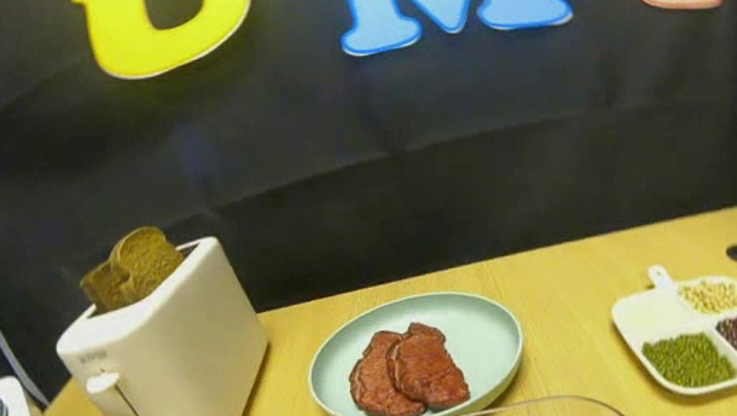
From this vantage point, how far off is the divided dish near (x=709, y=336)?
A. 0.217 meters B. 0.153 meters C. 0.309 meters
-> C
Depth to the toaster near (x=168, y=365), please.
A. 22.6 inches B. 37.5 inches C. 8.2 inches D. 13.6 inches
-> D
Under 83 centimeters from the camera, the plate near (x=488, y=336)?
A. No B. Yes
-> B
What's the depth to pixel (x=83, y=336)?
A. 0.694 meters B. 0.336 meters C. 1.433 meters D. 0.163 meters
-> B
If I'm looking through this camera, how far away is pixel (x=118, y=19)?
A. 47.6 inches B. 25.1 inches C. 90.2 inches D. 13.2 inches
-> B
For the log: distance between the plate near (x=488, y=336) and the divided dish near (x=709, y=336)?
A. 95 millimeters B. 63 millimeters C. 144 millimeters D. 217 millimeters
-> D
